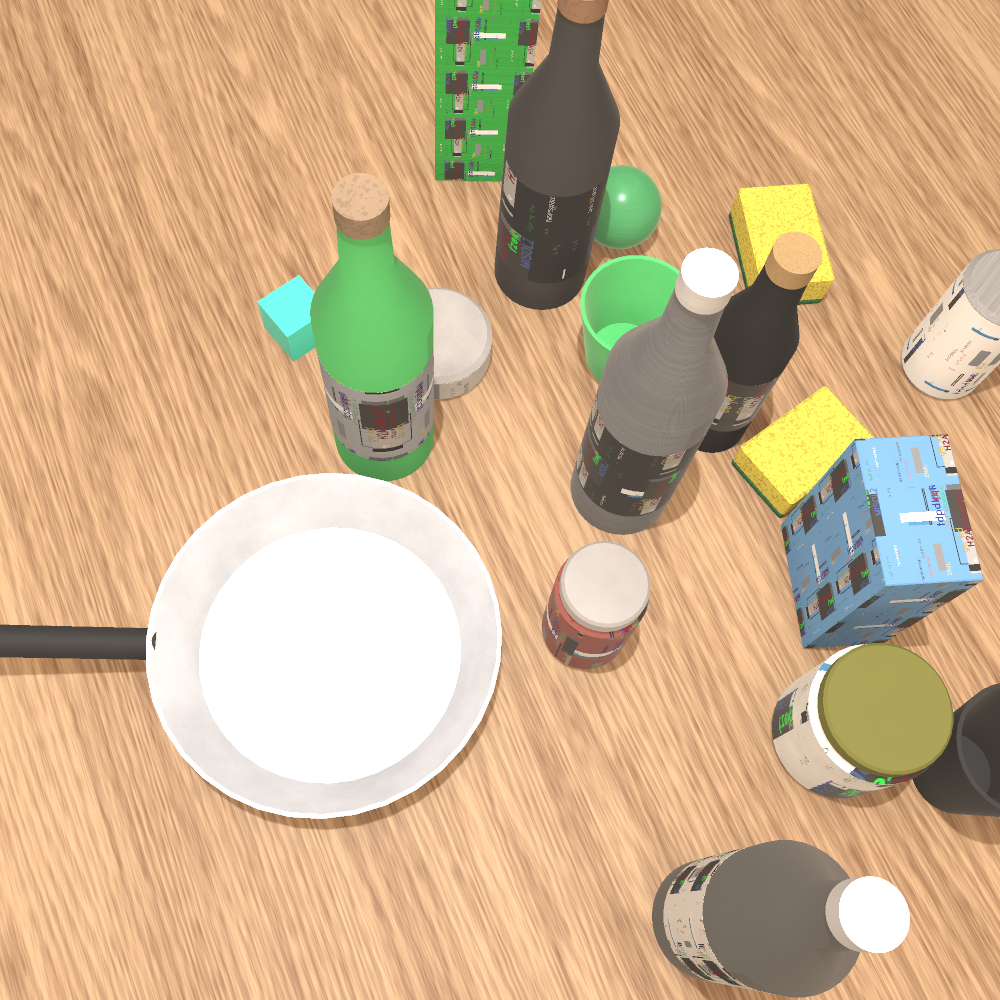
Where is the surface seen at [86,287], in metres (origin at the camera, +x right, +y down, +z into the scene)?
(-0.333, -0.171, 0.888)

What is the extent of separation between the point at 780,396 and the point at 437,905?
468 millimetres

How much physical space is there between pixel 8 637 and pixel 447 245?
0.46m

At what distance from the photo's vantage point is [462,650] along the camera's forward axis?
792 millimetres

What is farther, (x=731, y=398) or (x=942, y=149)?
(x=942, y=149)

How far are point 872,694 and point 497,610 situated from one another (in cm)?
25.0

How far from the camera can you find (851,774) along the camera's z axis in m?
0.69

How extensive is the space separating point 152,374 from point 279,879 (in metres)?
0.39

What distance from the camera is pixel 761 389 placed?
767 mm

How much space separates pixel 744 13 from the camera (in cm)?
103.1

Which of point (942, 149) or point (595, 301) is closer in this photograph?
point (595, 301)

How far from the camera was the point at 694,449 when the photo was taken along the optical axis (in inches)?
28.03

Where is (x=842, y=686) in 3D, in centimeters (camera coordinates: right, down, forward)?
(21.5, 11.7, 69.3)

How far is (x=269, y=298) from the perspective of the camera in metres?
0.85

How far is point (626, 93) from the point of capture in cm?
98.9

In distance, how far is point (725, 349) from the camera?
737mm

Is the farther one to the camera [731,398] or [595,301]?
[595,301]
